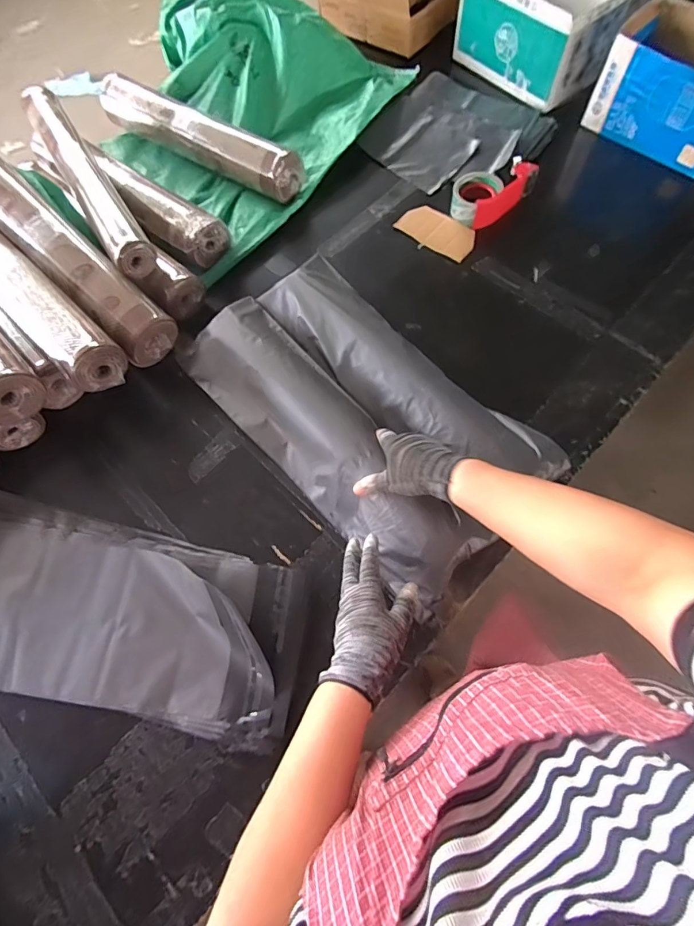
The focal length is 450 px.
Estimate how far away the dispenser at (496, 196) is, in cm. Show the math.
Endpoints: (450, 205), (538, 174)
Actual size ≈ 18.3 cm
Size in the image = √((538 - 450)² + (205 - 174)²) = 93 px
Distance = focal length · actual size / size in the image = 450 · 18.3 / 93 = 88.5 cm
